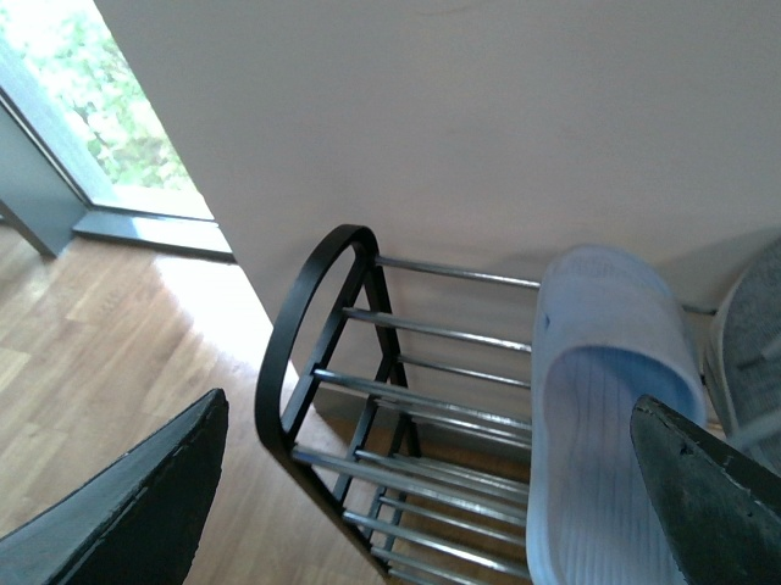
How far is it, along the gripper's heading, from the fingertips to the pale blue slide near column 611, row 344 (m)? roughly 0.144 meters
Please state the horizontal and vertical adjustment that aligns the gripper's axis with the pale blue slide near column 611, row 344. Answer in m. 0.114 meters to the right, then 0.086 meters down
